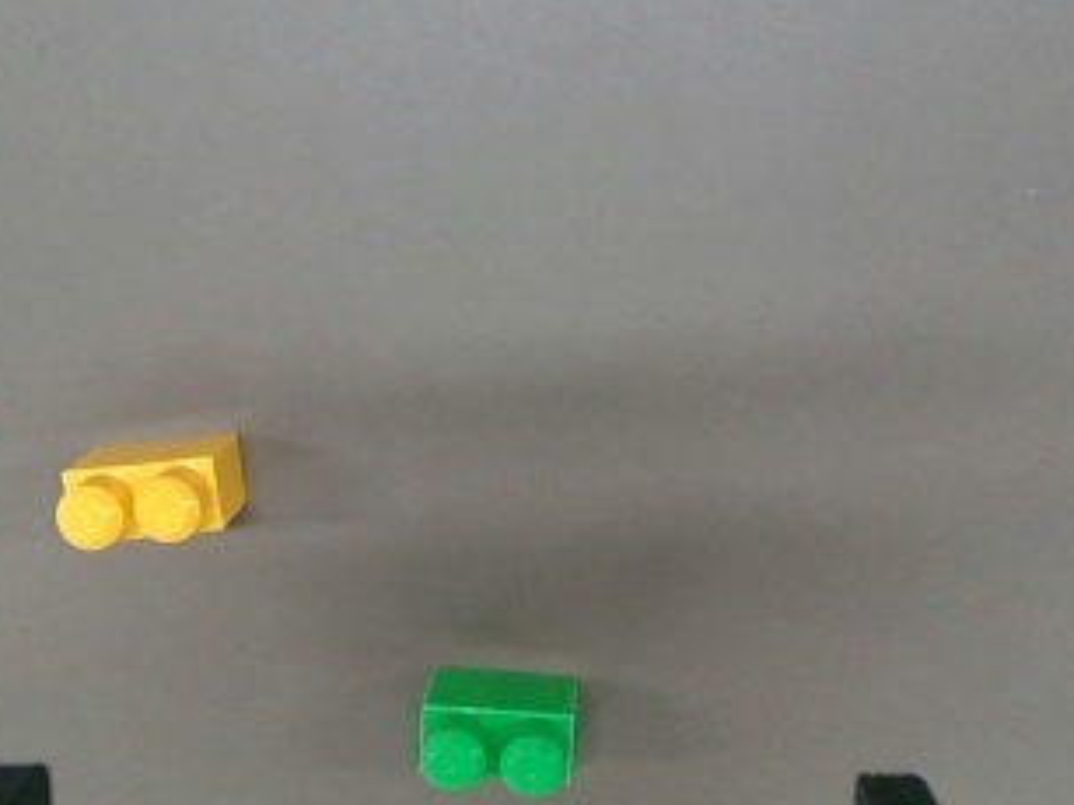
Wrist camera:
Measured against the green two-stud block at (502,726), the yellow block at (134,491) falls to the left in the image.
The yellow block at (134,491) is the target; the vertical direction the green two-stud block at (502,726) needs to travel in the image is up.
